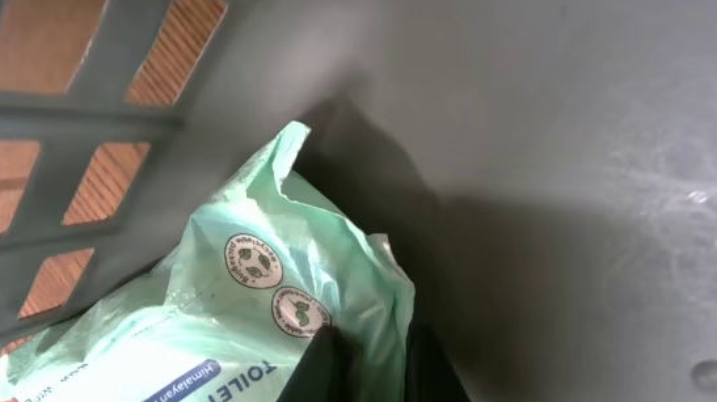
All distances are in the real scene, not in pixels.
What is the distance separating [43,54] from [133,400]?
0.235 ft

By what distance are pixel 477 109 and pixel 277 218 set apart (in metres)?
0.046

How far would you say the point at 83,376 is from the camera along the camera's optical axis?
9.5 centimetres

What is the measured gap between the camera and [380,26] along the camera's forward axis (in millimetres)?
90

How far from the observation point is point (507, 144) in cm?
8.6

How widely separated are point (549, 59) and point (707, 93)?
0.026 metres

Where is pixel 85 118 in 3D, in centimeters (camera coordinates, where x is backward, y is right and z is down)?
(-7.8, -5.1, -1.5)

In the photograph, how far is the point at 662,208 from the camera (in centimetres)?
7.8

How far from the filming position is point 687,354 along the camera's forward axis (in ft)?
0.267

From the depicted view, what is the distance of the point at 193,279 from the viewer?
0.090m

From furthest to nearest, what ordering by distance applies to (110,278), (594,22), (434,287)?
1. (110,278)
2. (434,287)
3. (594,22)

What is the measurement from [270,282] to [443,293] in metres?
0.039

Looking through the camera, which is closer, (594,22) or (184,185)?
(594,22)

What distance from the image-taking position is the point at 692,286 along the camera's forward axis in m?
0.079

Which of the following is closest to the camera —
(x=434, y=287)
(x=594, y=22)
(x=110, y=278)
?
(x=594, y=22)

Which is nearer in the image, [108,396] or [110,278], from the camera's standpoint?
[108,396]

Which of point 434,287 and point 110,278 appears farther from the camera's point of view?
point 110,278

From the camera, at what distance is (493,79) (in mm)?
84

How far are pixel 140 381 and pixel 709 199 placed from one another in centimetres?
11.8

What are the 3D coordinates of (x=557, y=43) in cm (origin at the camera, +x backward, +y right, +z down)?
(-7.9, 3.7, -2.9)

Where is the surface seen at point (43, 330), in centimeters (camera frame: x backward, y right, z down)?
(-11.6, -8.8, 3.6)

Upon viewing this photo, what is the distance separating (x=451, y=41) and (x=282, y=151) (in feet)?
0.133

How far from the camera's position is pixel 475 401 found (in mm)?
99
